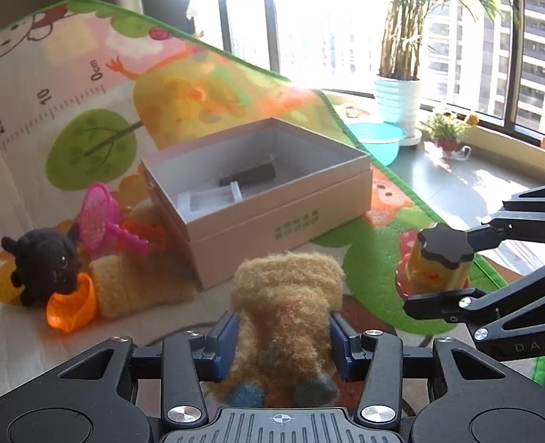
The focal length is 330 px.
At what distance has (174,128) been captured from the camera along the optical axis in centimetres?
52.2

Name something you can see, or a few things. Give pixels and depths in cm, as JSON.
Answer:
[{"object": "orange cup", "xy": [73, 305], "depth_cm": 24.9}, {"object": "play mat", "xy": [16, 133], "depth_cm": 40.3}, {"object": "open pink box", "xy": [279, 212], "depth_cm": 27.7}, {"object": "tan fuzzy sock", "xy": [287, 300], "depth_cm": 13.1}, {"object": "black plush toy", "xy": [45, 263], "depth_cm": 24.7}, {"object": "pink sieve", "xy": [102, 214], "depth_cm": 32.5}]

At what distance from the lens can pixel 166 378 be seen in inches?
2.81

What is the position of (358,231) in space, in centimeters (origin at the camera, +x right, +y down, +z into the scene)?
(8.6, 1.0, 31.8)

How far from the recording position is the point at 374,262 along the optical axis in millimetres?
279

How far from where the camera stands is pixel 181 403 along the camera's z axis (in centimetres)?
6.2

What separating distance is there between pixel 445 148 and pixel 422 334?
1761 millimetres

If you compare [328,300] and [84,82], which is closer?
[328,300]

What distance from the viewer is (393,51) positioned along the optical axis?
5.084 feet

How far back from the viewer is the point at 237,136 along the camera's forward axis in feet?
1.437

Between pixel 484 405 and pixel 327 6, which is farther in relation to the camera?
pixel 327 6

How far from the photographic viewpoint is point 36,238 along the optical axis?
25.1cm

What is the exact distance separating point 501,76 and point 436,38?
0.457m

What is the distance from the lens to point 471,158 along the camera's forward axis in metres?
1.595

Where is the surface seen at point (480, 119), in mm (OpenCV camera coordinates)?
(1228, -615, 1565)

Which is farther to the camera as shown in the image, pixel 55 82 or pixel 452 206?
pixel 452 206

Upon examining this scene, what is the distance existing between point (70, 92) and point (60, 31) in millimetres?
158

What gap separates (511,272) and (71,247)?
0.426m
